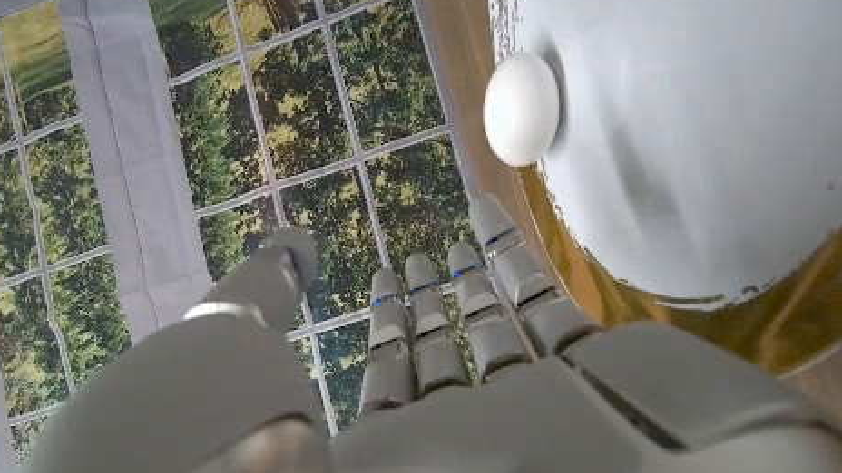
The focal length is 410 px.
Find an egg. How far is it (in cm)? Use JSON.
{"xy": [521, 107], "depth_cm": 22.5}
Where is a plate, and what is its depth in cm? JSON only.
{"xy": [737, 158], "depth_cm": 12.6}
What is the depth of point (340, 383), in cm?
56.9
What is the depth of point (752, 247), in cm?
12.9
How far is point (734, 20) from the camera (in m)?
0.117
